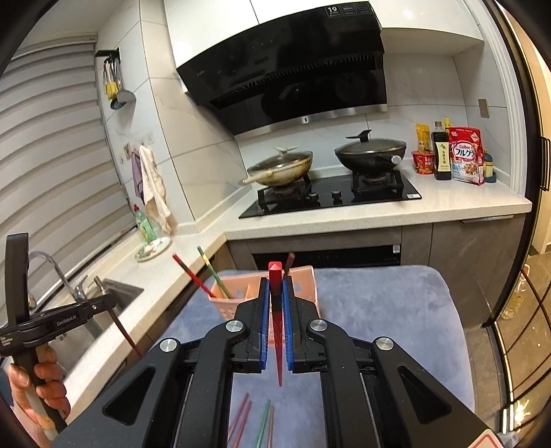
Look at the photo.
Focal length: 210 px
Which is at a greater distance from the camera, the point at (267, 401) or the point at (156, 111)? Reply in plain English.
The point at (156, 111) is farther.
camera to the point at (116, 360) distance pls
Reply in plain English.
I'd say 14.0 in.
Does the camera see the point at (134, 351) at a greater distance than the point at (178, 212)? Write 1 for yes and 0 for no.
0
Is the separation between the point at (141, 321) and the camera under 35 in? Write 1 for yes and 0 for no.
1
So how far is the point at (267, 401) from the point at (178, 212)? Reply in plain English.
Straight line: 33.6 in.
